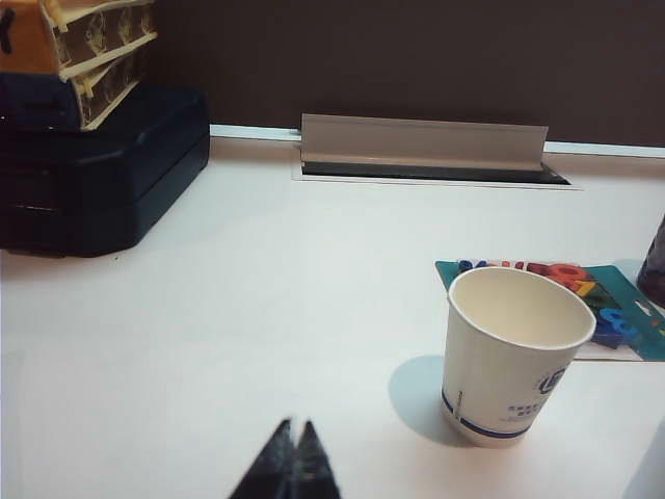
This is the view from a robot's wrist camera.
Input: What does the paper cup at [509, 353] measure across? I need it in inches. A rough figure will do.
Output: My estimate is 3 inches.
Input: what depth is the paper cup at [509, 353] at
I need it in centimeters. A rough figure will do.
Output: 23 centimeters.
